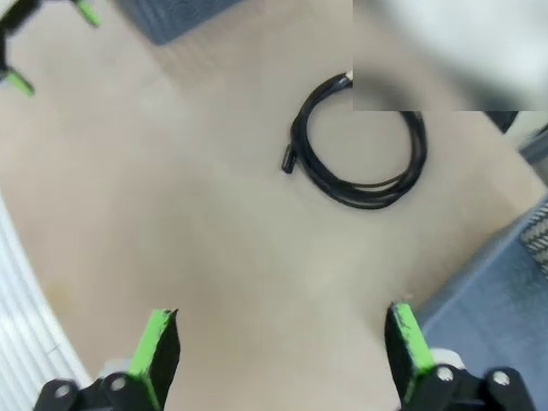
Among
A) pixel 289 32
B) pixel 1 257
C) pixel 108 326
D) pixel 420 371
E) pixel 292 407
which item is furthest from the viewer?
pixel 1 257

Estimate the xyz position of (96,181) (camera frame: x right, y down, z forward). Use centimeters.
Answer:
(-22.5, -3.0, 46.0)

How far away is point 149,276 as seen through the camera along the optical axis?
1.393 ft

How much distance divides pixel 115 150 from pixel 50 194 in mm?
110

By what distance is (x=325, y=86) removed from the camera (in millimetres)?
466

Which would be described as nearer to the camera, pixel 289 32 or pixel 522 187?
pixel 522 187

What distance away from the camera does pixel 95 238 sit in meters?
0.439

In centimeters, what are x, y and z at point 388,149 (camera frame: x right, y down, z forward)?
(13.9, -6.8, 45.6)

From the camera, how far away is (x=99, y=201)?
0.452 meters

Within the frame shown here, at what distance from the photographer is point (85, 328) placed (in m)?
0.410

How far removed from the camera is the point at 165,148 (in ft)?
1.534

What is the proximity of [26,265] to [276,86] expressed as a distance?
51.0 centimetres

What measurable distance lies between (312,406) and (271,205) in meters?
0.228

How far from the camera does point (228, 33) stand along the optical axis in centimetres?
51.6

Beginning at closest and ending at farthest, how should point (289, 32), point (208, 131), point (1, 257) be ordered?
point (208, 131), point (289, 32), point (1, 257)

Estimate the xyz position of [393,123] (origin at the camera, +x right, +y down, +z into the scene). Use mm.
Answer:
(149, -102, 465)

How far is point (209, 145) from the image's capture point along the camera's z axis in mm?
466

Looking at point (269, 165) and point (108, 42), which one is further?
point (108, 42)

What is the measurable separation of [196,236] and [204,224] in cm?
1.6

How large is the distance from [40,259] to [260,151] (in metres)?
0.314

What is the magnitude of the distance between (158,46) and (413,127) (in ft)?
1.215

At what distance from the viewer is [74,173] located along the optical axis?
465 millimetres

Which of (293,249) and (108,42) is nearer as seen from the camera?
(293,249)
